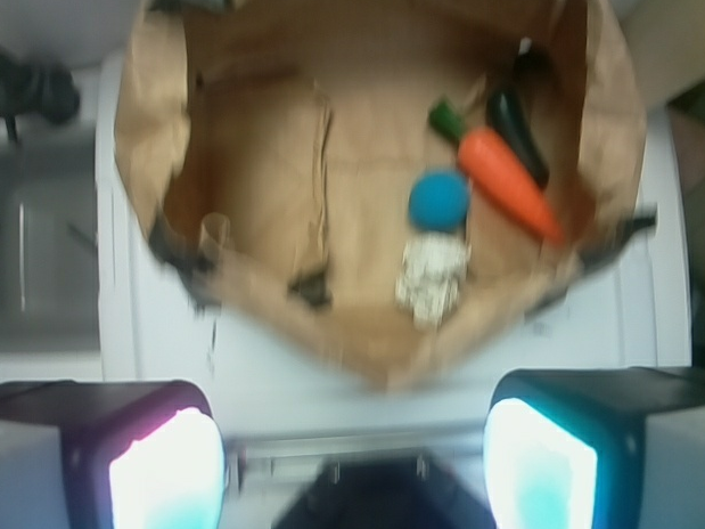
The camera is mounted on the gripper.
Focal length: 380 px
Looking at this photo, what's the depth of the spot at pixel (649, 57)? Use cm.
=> Around 24.2 centimetres.
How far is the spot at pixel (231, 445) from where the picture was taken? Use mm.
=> Around 255 millimetres.
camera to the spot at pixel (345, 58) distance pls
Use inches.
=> Around 10.5 inches.
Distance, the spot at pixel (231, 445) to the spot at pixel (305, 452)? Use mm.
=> Around 53 millimetres.
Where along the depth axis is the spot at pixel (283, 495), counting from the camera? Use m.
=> Around 0.262 metres.
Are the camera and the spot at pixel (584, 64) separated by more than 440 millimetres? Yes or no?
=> No.
